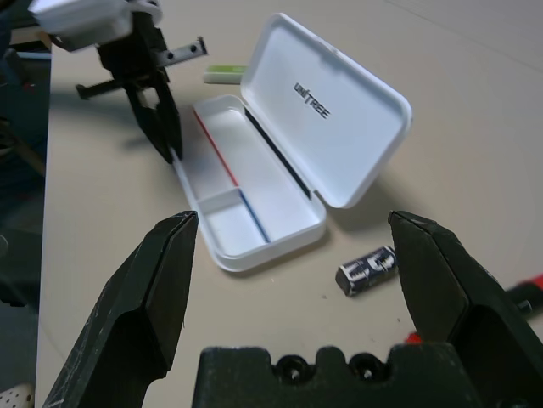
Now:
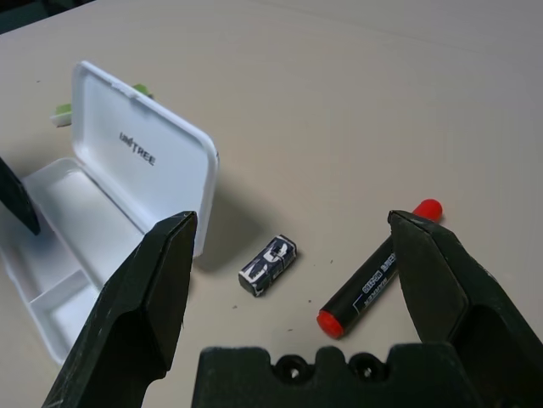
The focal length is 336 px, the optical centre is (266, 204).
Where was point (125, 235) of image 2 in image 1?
[275, 176]
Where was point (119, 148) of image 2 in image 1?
[290, 96]
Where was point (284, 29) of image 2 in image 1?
[451, 32]
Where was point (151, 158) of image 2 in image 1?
[325, 111]
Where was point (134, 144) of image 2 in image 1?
[309, 96]
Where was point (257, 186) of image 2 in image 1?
[405, 169]
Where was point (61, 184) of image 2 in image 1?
[218, 118]
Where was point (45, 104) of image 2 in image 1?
[213, 47]
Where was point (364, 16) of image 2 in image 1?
out of view
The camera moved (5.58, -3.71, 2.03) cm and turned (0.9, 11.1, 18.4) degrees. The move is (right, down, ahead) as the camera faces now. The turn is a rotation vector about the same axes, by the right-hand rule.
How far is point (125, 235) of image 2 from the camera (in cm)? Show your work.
Same point in image 1: (275, 176)
Lens distortion: small
With the camera's turn undone = (275, 176) rotated by (-0.9, -11.1, -18.4) degrees = (202, 190)
Parallax in x = 202 - 125 = 77 px
Pixels from centre = 202 - 266 = -64 px
Depth = (focal length × move right - pixels from centre × move ahead) / parallax = (336 × 5.58 - (-64) × 2.03) / 77 = (1874.88 - (-129.92)) / 77 = 2004.8 / 77 = 26.0 cm
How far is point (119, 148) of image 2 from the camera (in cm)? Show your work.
Same point in image 1: (290, 96)
Lens distortion: small
With the camera's turn undone = (290, 96) rotated by (-0.9, -11.1, -18.4) degrees = (191, 109)
Parallax in x = 191 - 119 = 72 px
Pixels from centre = 191 - 266 = -75 px
Depth = (focal length × move right - pixels from centre × move ahead) / parallax = (336 × 5.58 - (-75) × 2.03) / 72 = (1874.88 - (-152.25)) / 72 = 2027.13 / 72 = 28.2 cm
